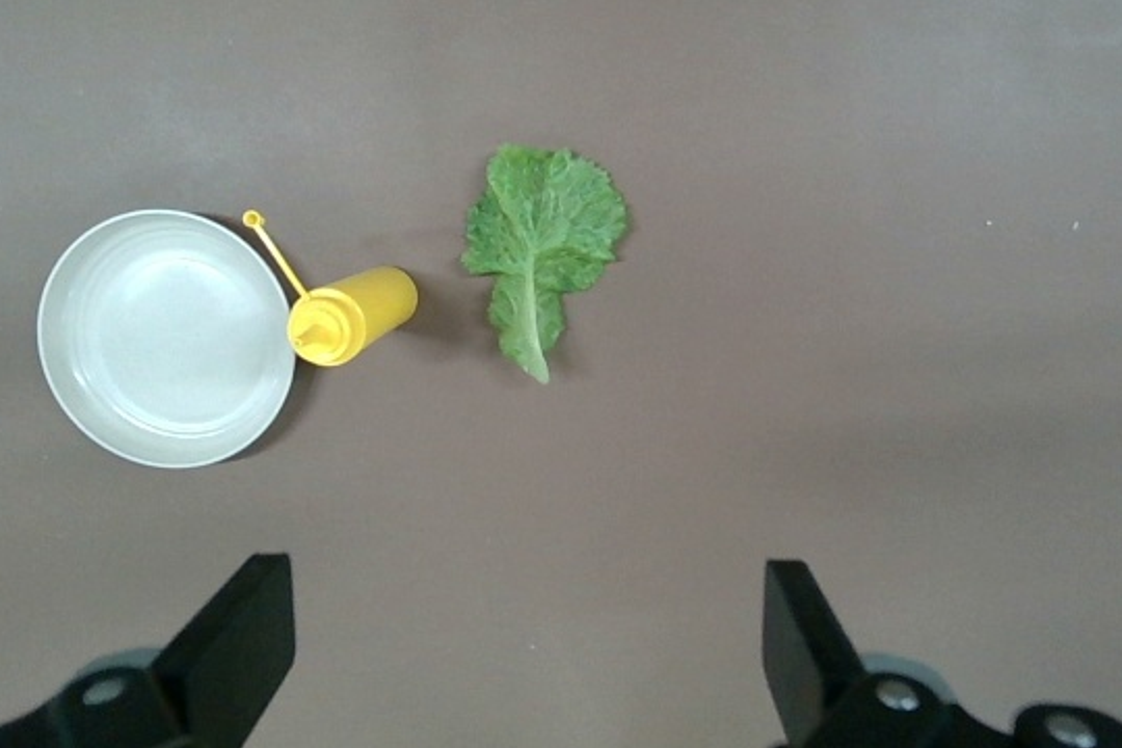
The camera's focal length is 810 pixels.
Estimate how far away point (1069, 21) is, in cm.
58.1
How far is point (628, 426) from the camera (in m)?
0.625
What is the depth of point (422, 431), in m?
0.631
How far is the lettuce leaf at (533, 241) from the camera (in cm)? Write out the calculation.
Physical size ≈ 14.0 cm
Edges: (490, 320), (581, 157)
Size in pixels = √((581 − 490)² + (320 − 157)²) = 187 px
Distance = focal length × physical size ÷ size in pixels = 810 × 14.0 ÷ 187 = 60.6 cm
